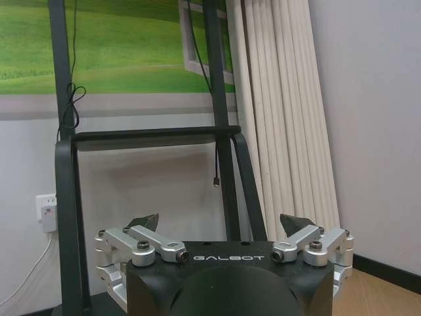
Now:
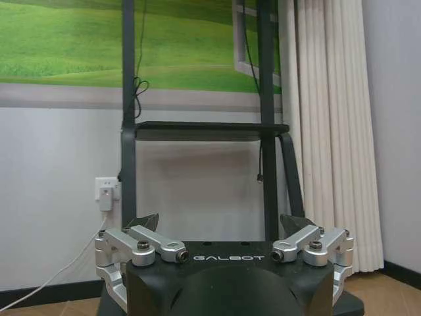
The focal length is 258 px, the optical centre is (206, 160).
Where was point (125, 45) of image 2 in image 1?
[56, 47]
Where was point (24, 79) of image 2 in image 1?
out of view
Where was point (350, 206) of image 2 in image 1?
[309, 202]
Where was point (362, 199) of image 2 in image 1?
[321, 193]
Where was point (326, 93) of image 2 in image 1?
[279, 90]
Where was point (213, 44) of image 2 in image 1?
[160, 43]
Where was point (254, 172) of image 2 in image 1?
[211, 175]
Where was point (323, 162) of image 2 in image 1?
[280, 160]
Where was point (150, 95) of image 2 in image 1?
[93, 101]
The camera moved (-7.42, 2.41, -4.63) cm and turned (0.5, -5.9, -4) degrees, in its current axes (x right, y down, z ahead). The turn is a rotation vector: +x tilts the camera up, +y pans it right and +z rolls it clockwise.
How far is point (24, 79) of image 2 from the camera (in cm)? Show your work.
Match in image 1: out of view, so can't triangulate
Estimated depth ≈ 89.8 cm
